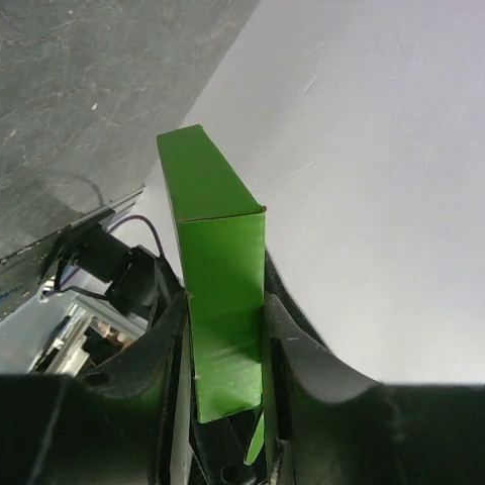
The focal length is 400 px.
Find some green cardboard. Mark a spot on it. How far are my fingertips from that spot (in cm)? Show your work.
Where the fingertips would meet: at (227, 295), depth ≈ 14.9 cm
Green cardboard: at (219, 219), depth ≈ 10.7 cm
Ahead = object depth − fingertip depth = 10.7 − 14.9 = -4.2 cm
Right of the fingertips ≈ -0.1 cm
Down from the fingertips ≈ -2.6 cm
Distance = √(ahead² + right² + down²) = √((-4.2)² + (-0.1)² + (-2.6)²) = 4.9 cm
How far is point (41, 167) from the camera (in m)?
0.291
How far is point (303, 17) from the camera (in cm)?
73.3
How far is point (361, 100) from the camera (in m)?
0.775
